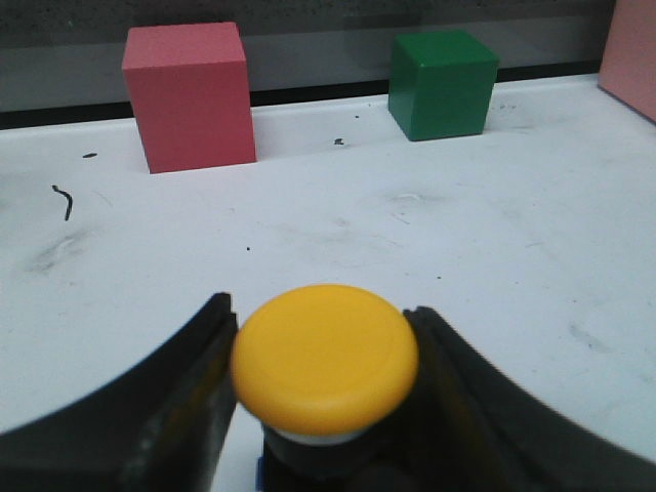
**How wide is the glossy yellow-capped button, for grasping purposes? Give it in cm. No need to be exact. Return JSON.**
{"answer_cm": 4}

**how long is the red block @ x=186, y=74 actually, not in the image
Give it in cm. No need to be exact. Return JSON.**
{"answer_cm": 8}

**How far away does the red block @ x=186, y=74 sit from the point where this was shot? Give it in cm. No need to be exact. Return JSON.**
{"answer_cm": 25}

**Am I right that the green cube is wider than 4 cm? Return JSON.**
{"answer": true}

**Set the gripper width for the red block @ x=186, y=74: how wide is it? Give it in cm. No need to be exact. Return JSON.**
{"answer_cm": 6}

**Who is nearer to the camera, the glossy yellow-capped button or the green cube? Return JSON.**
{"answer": "glossy yellow-capped button"}

